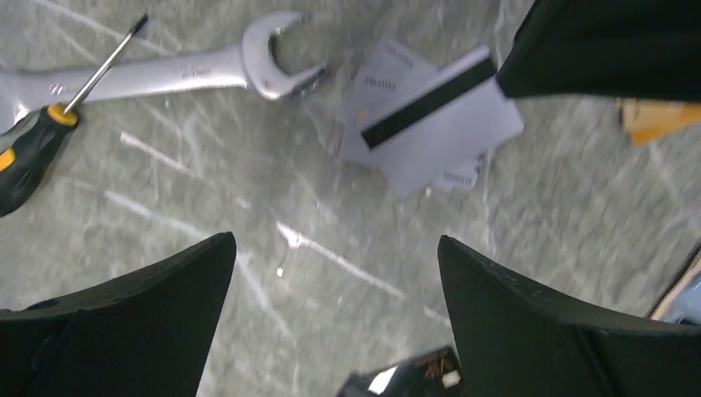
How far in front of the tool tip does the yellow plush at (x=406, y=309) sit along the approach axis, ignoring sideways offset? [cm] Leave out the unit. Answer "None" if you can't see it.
None
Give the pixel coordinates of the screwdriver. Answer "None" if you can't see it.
(x=33, y=141)
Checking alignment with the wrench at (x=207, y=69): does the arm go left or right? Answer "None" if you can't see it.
left
